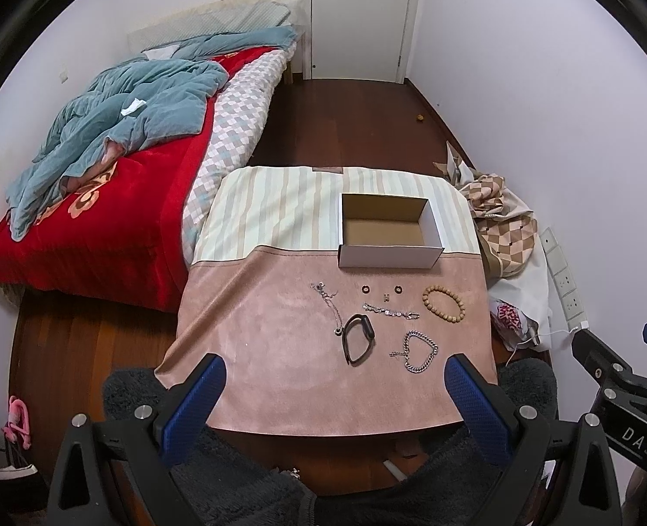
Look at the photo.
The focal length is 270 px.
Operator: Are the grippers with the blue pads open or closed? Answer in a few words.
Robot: They are open.
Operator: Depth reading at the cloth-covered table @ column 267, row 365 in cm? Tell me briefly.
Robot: The cloth-covered table @ column 267, row 365 sits about 38.3 centimetres away.
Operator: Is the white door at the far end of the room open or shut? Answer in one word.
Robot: Shut
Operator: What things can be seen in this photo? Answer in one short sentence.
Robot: There is a bed with red and blue bedding, a covered table with a box, bracelets and other small jewellery, a white door, a power strip and black gripper arms.
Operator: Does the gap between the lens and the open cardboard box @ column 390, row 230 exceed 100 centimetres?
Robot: no
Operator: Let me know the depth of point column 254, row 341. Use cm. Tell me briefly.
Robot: Around 40.2 centimetres.
